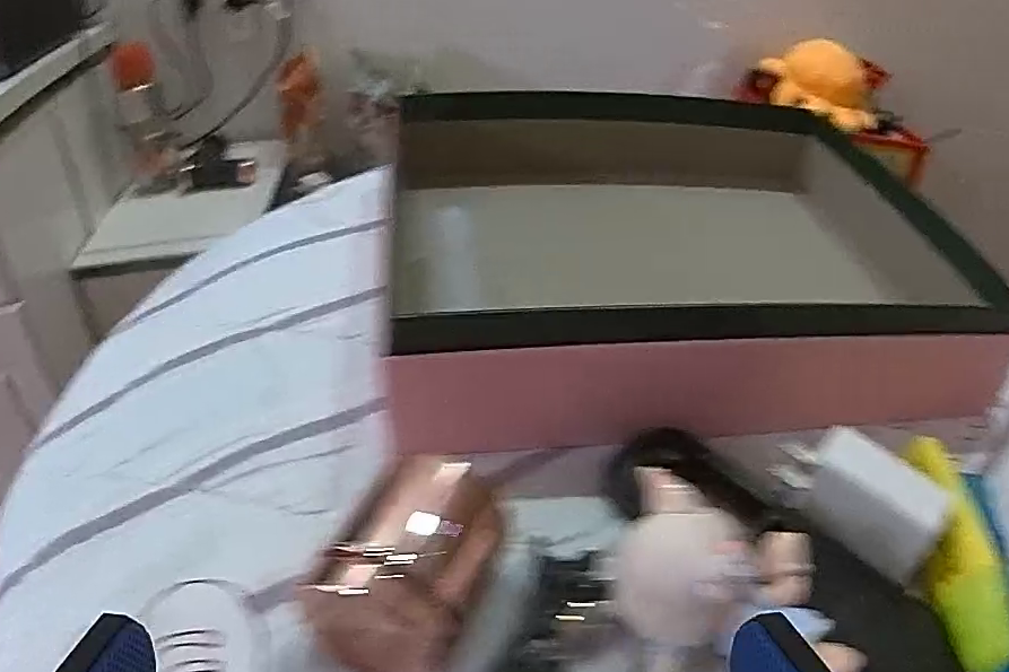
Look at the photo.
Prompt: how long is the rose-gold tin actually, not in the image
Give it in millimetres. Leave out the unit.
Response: 64

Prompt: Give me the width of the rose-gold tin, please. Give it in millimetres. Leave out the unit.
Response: 39

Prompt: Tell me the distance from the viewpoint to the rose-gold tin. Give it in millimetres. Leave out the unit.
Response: 169

